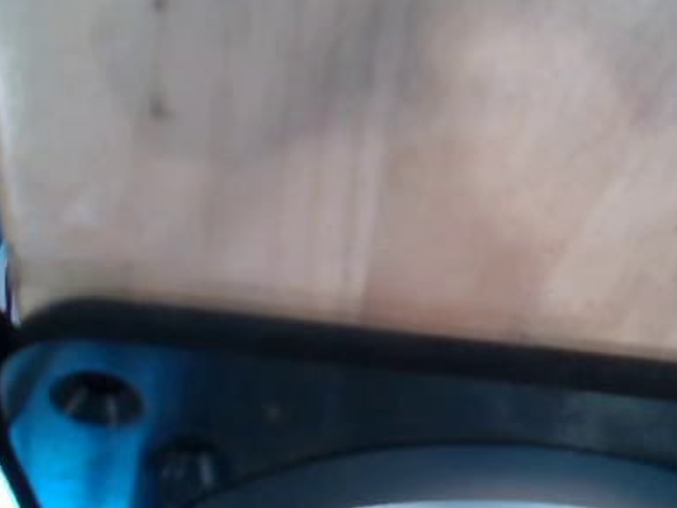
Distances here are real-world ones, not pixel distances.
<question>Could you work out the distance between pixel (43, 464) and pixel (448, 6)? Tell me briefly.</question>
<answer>Looks like 9.3 cm.</answer>
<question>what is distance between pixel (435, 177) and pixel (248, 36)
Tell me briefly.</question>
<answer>approx 2.7 cm</answer>
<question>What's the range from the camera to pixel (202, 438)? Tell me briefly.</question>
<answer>Depth: 15.2 cm.</answer>
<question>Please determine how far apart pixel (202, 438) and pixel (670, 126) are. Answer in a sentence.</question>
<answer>I'd say 7.7 cm.</answer>
